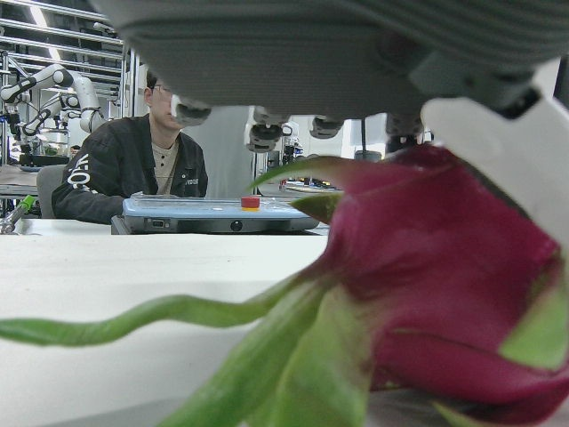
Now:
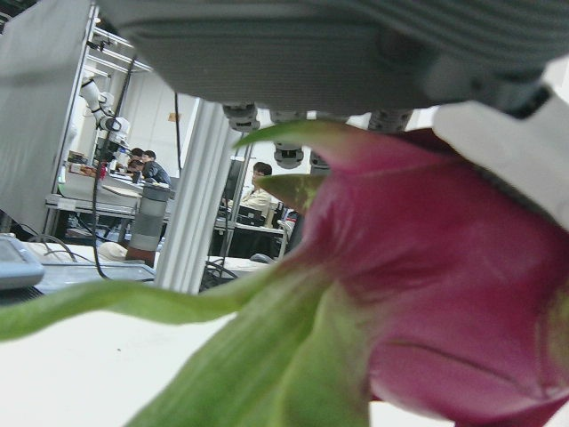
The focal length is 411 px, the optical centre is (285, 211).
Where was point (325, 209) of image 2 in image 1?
moved
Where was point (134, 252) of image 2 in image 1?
hidden
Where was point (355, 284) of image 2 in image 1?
moved
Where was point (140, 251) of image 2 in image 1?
hidden
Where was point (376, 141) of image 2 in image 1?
moved
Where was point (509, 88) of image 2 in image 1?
on the gripper
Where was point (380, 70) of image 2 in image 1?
on the gripper
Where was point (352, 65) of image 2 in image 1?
on the gripper
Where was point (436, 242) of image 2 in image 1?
moved
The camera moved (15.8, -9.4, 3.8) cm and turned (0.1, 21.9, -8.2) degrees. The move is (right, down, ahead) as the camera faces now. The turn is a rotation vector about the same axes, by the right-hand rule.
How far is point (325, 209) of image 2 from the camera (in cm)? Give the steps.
Match in image 1: it moved, so can't triangulate
Depth by eye ~ 11.4 cm
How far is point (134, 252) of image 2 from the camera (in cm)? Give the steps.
Match in image 1: hidden, so can't triangulate
Depth by eye ~ 110.3 cm
